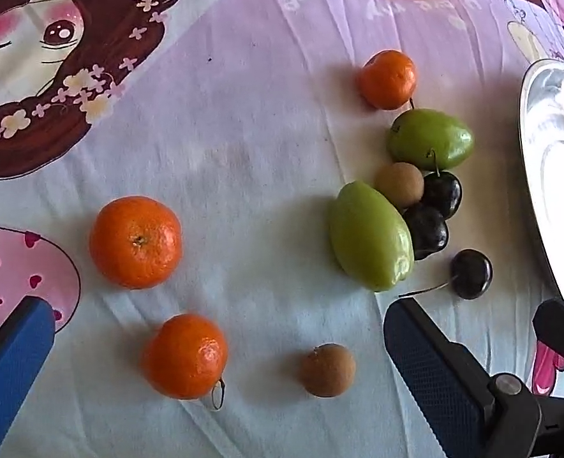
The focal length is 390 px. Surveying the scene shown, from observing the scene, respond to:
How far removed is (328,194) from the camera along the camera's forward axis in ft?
0.660

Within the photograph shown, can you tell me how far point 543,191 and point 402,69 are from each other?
0.158 m

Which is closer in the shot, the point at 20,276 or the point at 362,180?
the point at 20,276

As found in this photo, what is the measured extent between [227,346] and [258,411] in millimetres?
39

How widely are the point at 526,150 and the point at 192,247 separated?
0.693 feet

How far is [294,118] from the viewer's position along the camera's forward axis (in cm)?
20.6

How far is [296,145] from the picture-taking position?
0.203 meters

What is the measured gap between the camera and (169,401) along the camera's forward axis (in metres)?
0.158

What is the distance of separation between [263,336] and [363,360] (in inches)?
2.11

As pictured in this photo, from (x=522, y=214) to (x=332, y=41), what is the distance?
0.576ft

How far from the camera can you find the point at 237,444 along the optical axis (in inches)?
6.33

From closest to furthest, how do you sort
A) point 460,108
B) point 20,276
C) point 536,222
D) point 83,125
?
point 20,276 → point 83,125 → point 536,222 → point 460,108

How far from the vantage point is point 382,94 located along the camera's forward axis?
210 millimetres

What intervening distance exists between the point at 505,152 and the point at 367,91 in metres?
0.121

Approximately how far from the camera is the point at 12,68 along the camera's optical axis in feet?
0.554

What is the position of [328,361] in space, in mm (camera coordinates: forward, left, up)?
(165, -22, -58)

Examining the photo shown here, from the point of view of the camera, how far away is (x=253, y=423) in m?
0.165

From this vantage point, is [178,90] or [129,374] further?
[178,90]

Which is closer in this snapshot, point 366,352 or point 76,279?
point 76,279

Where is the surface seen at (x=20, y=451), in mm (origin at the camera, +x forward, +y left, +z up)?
(131, 115, -110)

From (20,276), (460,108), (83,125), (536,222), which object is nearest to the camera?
(20,276)

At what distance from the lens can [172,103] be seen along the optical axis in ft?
0.623

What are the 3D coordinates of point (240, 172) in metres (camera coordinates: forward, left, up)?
(0.191, 0.021, 0.028)
